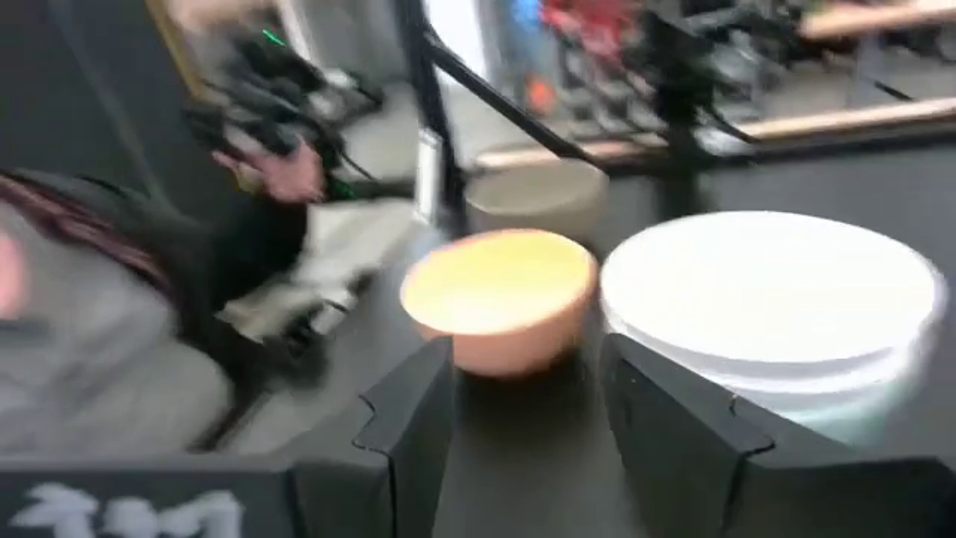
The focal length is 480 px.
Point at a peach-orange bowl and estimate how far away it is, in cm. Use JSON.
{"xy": [496, 292], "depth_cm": 43.9}
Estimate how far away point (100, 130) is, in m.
1.557
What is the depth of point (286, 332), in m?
0.436
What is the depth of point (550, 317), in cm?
32.6
